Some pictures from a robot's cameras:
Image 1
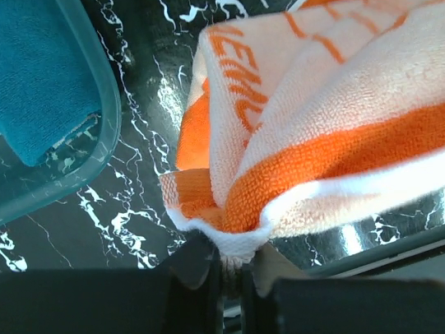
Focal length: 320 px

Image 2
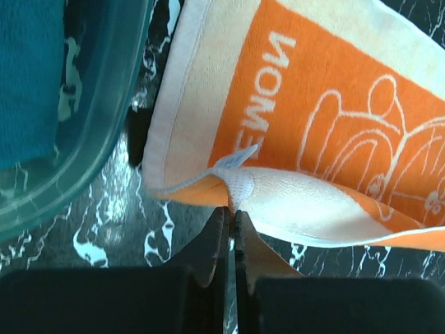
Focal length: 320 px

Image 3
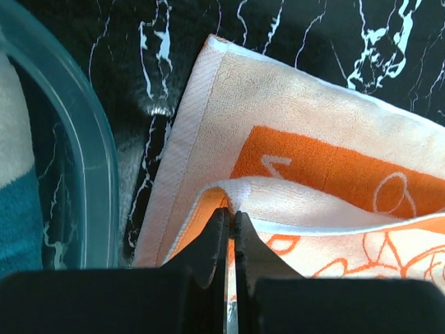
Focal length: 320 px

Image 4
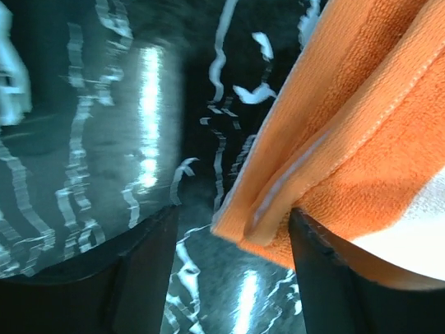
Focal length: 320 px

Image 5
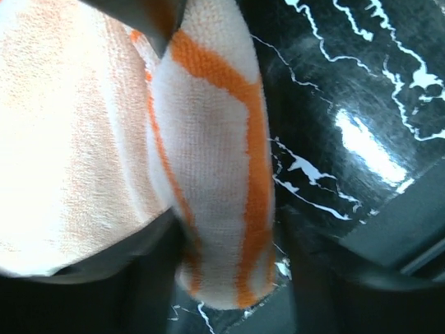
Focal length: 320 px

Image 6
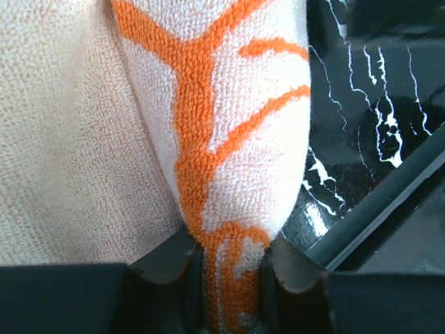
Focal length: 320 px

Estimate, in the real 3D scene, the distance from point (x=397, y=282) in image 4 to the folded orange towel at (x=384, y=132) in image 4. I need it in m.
~0.079 metres
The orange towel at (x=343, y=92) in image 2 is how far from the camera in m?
~0.314 metres
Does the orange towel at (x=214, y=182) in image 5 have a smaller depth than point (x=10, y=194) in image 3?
yes
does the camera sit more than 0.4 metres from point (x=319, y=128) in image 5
no
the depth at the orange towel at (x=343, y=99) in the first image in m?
~0.124 metres
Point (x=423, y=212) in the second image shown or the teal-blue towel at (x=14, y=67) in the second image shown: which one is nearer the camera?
the teal-blue towel at (x=14, y=67) in the second image shown
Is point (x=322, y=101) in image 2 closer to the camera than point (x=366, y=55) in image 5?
no
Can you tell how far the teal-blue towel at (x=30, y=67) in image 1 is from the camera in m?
~0.216 metres
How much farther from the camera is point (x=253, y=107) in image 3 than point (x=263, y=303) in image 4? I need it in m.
0.036 metres
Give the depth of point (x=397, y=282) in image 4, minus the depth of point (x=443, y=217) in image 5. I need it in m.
-0.085 metres
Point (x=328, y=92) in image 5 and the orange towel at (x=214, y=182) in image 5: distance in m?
~0.073 metres
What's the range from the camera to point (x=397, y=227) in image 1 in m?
~0.357 metres
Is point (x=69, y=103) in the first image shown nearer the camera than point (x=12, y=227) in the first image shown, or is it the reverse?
point (x=69, y=103) in the first image shown
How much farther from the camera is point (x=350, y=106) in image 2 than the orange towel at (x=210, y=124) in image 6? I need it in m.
0.219 metres
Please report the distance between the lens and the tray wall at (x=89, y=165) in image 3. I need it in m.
~0.204 metres
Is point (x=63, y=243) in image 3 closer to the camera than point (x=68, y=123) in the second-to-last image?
no
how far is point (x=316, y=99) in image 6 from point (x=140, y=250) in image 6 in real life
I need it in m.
~0.121 metres
